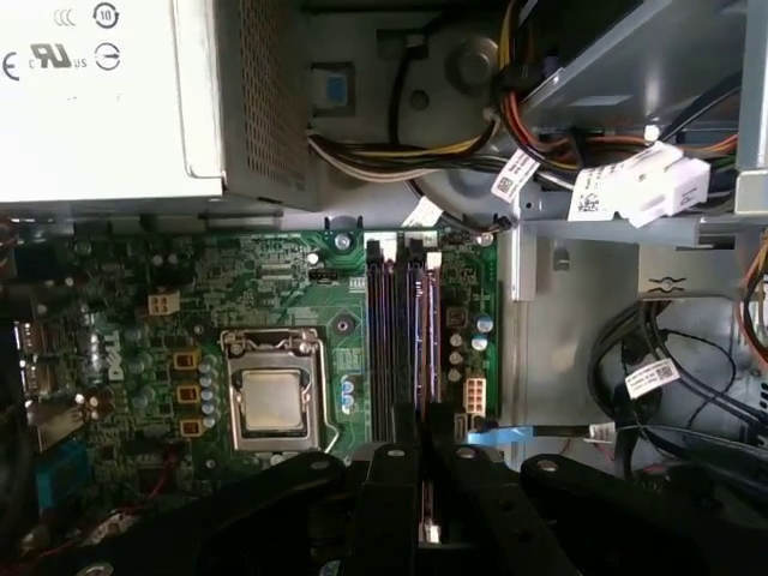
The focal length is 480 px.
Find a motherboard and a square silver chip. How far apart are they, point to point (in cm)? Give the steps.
Motherboard: pixel (231, 353), depth ≈ 24.6 cm
Square silver chip: pixel (270, 405), depth ≈ 24.8 cm
Difference across the image ≈ 3.4 cm
Depth difference = 24.8 − 24.6 = 0.2 cm
Total distance = √(difference across the image² + depth difference²) = √(3.4² + 0.2²) = 3.4 cm
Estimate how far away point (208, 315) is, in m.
0.25
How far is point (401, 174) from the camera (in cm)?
23.6
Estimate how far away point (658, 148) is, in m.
0.13
